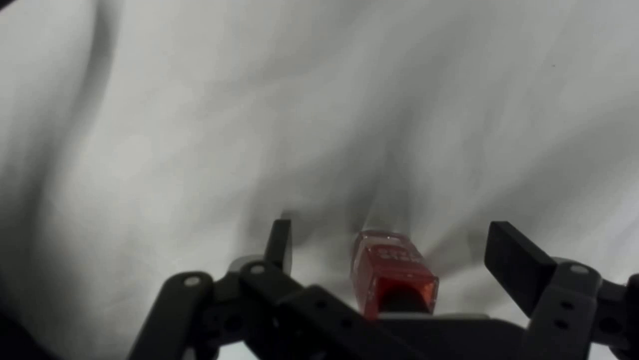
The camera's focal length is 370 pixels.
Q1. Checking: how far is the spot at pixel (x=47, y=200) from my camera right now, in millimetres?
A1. About 176 millimetres from the camera.

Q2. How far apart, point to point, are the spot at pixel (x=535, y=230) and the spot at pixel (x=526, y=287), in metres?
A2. ~0.064 metres

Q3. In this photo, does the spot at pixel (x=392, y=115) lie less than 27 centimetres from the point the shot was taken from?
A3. Yep.

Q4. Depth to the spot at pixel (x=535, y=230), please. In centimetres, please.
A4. Around 18.3 centimetres.

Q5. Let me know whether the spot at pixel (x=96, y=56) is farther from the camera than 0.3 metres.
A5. Nope.

